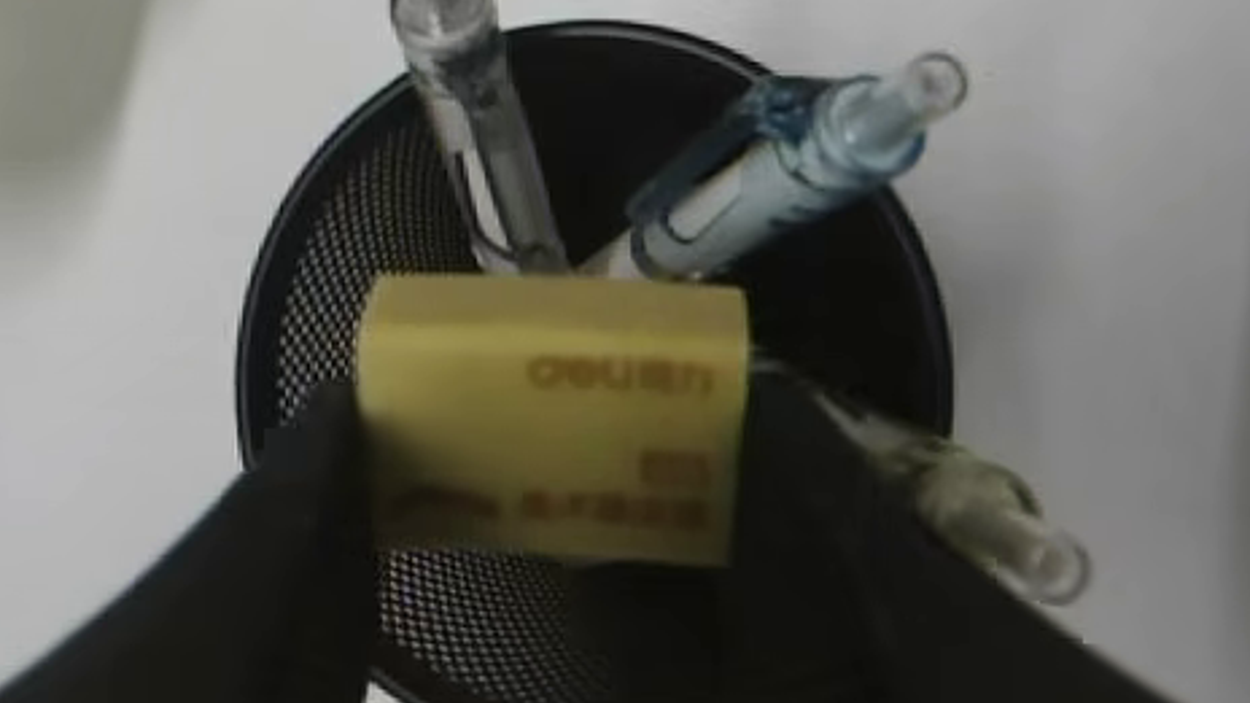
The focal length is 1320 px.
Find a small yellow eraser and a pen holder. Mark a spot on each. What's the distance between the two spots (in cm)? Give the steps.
Small yellow eraser: at (545, 416), depth ≈ 10.6 cm
Pen holder: at (540, 658), depth ≈ 15.7 cm
Gap in the image plane ≈ 3.7 cm
Depth gap = 15.7 − 10.6 = 5.1 cm
Distance = √(gap in the image plane² + depth gap²) = √(3.7² + 5.1²) = 6.3 cm
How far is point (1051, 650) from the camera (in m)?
0.077
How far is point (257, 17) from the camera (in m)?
0.255
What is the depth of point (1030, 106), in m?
0.226
